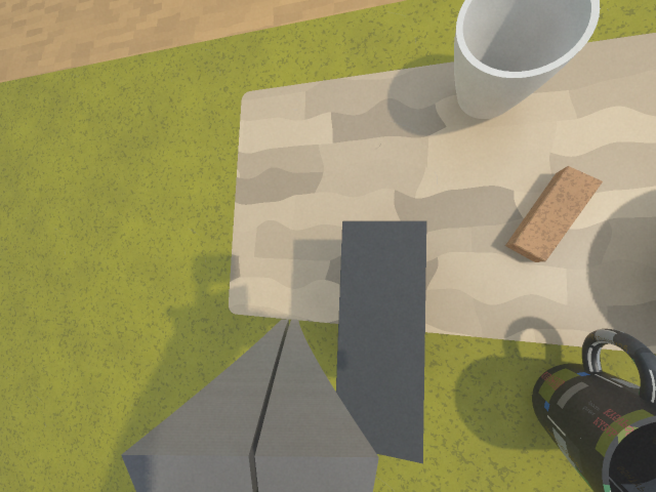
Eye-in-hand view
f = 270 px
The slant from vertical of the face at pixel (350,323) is 90 degrees.
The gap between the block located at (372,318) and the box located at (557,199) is 75 mm.
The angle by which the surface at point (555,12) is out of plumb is 9 degrees.
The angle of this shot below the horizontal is 74 degrees.
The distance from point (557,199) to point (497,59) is 136 mm.
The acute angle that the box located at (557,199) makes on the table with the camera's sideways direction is 56 degrees.
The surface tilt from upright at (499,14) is 10 degrees.
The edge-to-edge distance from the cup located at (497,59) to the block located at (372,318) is 112 mm.
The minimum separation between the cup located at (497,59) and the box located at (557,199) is 63 mm.
